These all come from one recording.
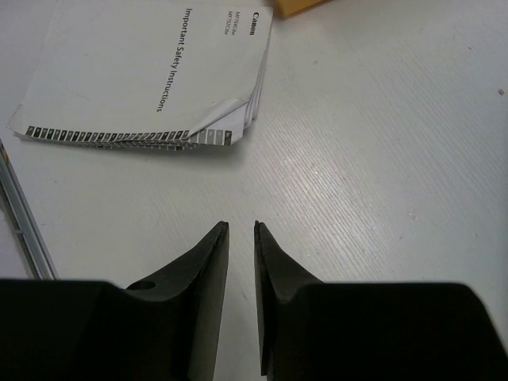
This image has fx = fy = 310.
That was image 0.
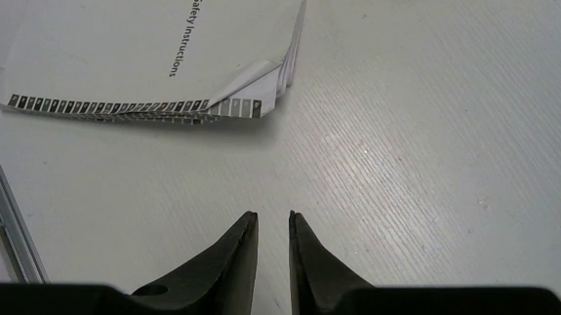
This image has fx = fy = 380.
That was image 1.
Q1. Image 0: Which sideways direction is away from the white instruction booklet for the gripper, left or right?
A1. right

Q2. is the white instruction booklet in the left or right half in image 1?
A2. left

